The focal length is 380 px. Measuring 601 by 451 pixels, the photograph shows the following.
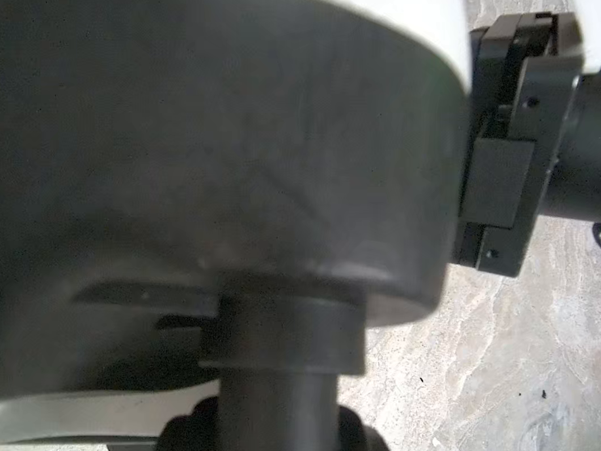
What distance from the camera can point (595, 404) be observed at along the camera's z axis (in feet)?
1.258

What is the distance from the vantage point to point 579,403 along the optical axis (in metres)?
0.375

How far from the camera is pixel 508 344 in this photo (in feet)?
1.164

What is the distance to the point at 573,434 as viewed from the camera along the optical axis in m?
0.364

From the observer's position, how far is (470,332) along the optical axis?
34.1 cm

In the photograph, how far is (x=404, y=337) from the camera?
0.313 meters

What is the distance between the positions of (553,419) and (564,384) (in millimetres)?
34

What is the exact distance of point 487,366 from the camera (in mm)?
341

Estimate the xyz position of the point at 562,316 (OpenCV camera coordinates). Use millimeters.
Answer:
(249, 84, 390)

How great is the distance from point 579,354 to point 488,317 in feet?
0.374

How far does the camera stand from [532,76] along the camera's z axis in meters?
0.116

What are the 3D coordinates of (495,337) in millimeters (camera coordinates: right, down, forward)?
(171, 95, 351)

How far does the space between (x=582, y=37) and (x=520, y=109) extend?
0.030 metres

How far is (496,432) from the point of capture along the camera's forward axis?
0.329 meters

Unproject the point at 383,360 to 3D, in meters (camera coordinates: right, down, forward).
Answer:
(0.064, 0.101, 0.300)
